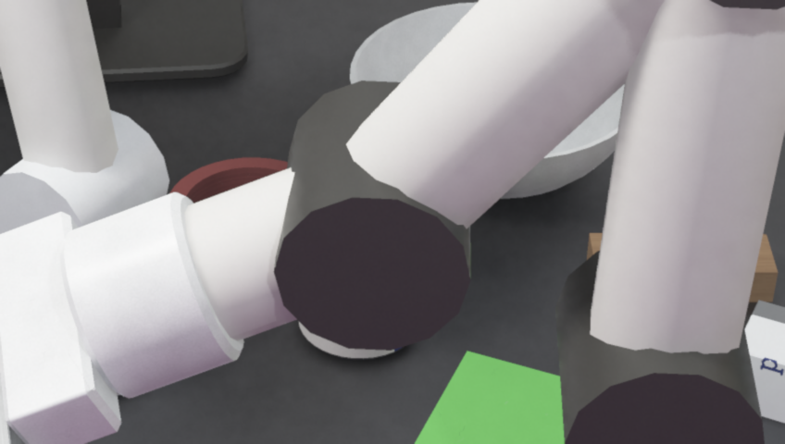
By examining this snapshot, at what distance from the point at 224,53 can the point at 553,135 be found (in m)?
0.592

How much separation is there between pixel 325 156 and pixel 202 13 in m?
0.571

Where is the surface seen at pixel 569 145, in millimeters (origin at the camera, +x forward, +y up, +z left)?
(1160, 47, -110)

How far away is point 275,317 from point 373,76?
439 millimetres

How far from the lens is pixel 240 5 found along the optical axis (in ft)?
4.209

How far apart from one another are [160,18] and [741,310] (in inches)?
26.03

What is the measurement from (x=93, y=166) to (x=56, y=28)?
0.076m

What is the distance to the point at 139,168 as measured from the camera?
0.930 m

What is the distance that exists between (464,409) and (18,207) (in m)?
0.248

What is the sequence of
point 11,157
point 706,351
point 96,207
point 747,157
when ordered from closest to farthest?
1. point 747,157
2. point 706,351
3. point 96,207
4. point 11,157

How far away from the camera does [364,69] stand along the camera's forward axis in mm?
1145

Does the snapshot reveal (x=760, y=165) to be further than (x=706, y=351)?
No

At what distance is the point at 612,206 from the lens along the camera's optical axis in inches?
26.63

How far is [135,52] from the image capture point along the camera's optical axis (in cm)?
123.0

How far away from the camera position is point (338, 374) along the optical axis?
3.258 ft

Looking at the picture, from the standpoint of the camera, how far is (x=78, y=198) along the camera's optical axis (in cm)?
89.9

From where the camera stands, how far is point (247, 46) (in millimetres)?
1242

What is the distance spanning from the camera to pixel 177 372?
2.422ft

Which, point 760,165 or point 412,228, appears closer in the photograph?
point 760,165

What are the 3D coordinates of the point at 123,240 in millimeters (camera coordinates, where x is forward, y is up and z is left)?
(728, -7, 104)

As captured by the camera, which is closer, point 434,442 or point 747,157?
point 747,157

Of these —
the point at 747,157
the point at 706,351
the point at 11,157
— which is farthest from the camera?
the point at 11,157

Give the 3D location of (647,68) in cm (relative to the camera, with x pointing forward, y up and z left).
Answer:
(63.1, 5.2, -8.6)
